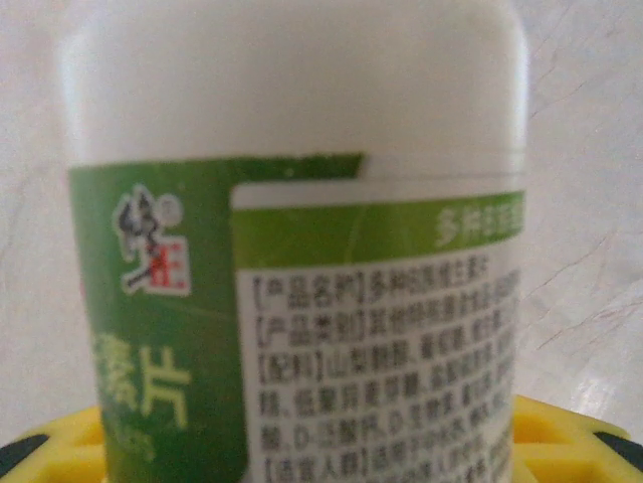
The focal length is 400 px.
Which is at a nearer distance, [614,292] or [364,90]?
[364,90]

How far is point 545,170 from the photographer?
0.751 ft

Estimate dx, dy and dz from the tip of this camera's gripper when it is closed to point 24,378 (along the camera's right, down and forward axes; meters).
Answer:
(-0.139, 0.029, 0.093)

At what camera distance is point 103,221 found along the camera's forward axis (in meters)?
0.048

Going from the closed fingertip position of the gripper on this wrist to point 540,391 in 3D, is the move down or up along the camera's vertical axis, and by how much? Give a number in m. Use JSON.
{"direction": "down", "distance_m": 0.035}

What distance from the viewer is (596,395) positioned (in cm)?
18.4

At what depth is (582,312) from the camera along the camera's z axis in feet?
0.652

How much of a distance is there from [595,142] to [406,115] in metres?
0.252

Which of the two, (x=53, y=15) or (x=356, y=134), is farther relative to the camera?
(x=53, y=15)

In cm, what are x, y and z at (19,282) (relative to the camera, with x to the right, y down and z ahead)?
(-15.4, 2.0, 20.2)

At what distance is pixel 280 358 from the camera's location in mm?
44

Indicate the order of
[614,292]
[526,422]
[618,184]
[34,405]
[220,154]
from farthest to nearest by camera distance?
[618,184]
[614,292]
[34,405]
[526,422]
[220,154]

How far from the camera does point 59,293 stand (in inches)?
7.89

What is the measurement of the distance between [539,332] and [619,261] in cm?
6.4

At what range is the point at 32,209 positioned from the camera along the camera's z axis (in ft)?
0.713

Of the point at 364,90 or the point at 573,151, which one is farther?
the point at 573,151

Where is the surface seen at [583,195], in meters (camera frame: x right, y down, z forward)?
(0.153, -0.027, 0.223)

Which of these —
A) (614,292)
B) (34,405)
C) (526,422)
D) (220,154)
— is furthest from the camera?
(614,292)

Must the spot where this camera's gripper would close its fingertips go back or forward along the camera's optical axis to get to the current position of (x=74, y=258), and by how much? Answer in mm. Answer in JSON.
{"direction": "forward", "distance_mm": 115}

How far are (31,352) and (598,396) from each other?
272mm

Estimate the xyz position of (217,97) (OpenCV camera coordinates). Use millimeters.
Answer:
(-11, -16, 43)

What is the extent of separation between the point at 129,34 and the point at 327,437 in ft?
0.168

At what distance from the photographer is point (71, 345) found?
19.1 cm

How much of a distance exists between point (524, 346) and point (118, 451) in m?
0.192

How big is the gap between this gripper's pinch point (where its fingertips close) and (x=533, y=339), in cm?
14.8

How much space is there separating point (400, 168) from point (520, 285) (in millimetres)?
184

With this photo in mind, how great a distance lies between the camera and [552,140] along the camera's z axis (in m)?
0.237
